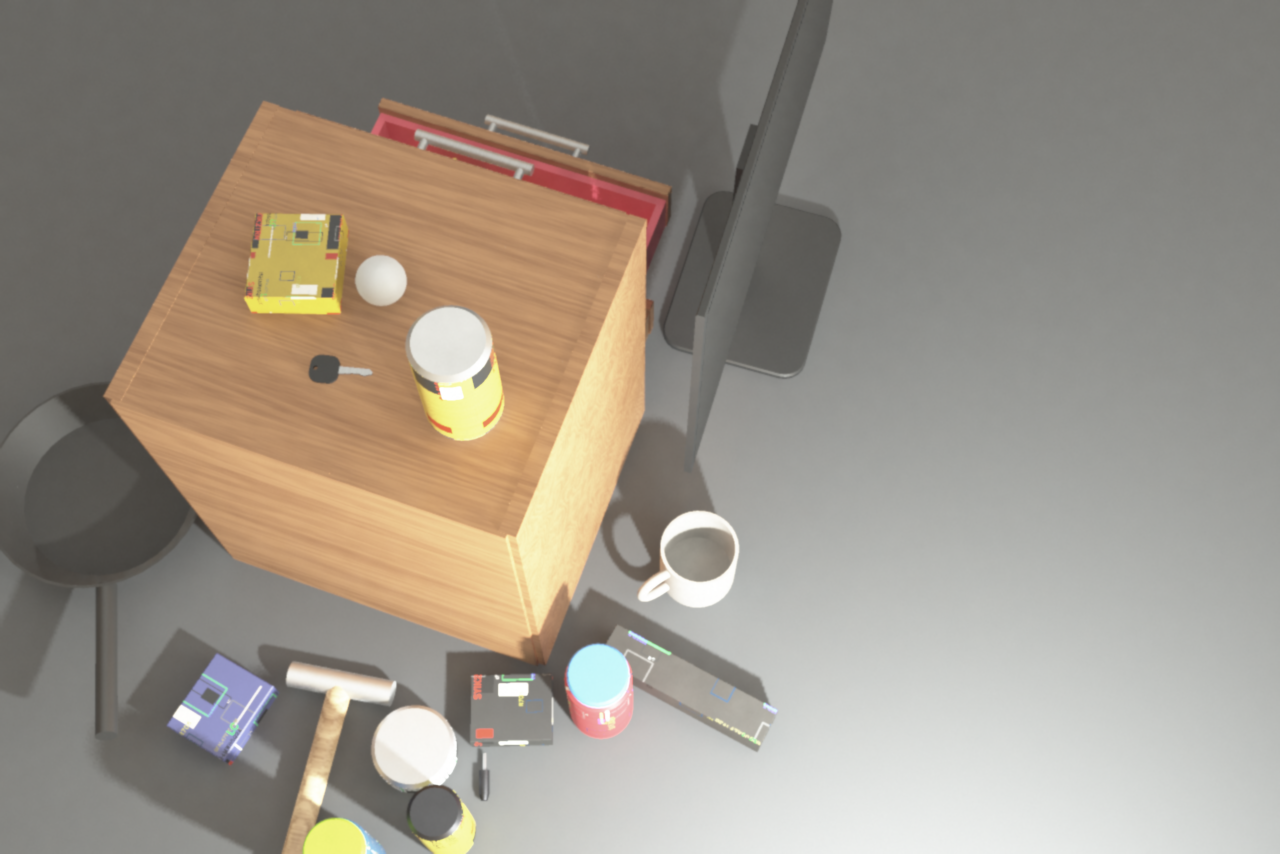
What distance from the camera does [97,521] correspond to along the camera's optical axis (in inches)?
65.73

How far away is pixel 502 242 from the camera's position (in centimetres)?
132.8

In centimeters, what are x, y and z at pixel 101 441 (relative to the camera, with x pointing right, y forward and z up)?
(-60.6, 170.7, -1.6)

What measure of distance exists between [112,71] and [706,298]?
3.347ft

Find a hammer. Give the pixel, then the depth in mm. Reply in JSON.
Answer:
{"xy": [326, 735], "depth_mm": 1557}

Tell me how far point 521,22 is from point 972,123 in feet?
1.916

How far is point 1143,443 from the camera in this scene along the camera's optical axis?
67.40 inches

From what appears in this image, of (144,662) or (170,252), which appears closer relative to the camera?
(144,662)

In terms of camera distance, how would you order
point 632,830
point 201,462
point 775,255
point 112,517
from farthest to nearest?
point 775,255 > point 112,517 > point 632,830 > point 201,462

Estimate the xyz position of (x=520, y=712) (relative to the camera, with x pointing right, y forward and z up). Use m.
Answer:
(-0.123, 1.563, -0.294)

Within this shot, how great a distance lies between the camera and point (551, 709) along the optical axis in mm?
1565

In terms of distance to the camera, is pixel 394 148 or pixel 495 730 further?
pixel 495 730

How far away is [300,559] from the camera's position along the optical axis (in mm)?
1547

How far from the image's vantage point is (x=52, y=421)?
169.4 centimetres

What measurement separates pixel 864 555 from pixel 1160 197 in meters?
0.596

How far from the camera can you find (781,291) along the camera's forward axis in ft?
5.825

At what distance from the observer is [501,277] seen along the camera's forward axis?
131.4cm

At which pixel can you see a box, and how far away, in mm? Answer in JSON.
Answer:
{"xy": [694, 690], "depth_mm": 1560}

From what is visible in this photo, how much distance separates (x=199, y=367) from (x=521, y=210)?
0.308 metres
